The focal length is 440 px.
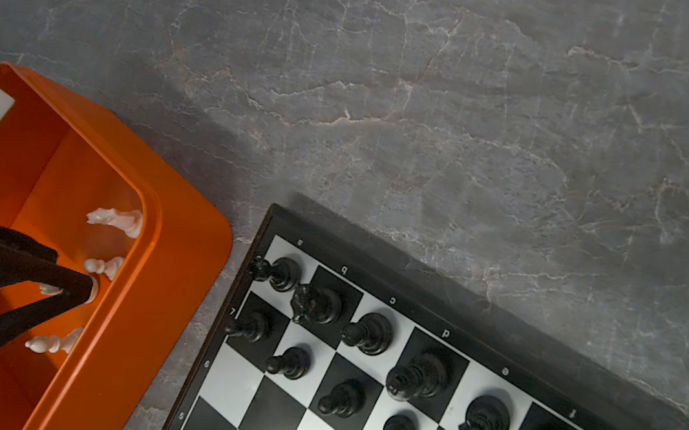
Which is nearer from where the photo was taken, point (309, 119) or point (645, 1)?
point (645, 1)

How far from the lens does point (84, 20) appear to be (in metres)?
0.408

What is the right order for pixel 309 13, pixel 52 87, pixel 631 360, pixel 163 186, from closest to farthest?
1. pixel 631 360
2. pixel 163 186
3. pixel 309 13
4. pixel 52 87

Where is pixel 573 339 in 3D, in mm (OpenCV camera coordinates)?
(108, 54, 184)

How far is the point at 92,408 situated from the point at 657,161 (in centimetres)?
32.7

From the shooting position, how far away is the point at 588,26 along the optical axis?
21.6 centimetres

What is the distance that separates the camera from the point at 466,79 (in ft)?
0.790

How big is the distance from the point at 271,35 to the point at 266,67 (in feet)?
0.069

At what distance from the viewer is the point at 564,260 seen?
19.5cm

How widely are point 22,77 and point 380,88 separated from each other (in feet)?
0.723

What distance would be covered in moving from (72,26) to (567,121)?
0.396 m

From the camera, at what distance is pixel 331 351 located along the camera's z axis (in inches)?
8.79

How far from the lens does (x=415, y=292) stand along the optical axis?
8.57 inches

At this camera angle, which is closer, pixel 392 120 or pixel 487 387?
pixel 487 387

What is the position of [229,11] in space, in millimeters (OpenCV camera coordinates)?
(-74, -129, 336)

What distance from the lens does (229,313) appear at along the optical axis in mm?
258

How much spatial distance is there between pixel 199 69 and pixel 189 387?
0.661ft

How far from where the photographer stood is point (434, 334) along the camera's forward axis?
7.86 inches

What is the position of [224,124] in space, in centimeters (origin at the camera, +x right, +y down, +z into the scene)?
(-7.5, -5.4, 31.5)

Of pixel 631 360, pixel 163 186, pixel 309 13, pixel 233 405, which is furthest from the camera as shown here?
pixel 309 13

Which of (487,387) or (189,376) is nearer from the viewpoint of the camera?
(487,387)

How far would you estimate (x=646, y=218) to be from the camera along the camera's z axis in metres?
0.182

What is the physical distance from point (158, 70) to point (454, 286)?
26.7 cm
